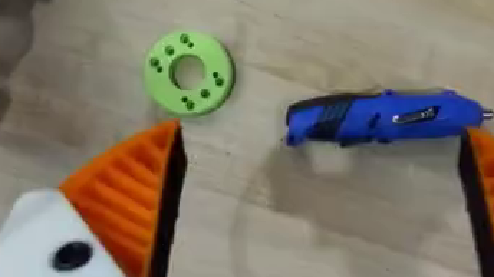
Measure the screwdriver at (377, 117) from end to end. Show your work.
Real size ≈ 20.1 cm
Endpoints: (286, 124), (485, 109)
Size in pixels = √((485 − 286)² + (124 − 109)²) = 200 px
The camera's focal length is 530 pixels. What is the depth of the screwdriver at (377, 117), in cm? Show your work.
Depth = focal length × real size / size in pixels = 530 × 20.1 / 200 = 53.3 cm
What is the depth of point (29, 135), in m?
0.541
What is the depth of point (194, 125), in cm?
55.2
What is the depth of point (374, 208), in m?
0.559
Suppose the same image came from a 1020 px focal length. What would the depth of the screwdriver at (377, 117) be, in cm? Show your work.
Depth = focal length × real size / size in pixels = 1020 × 20.1 / 200 = 102.5 cm
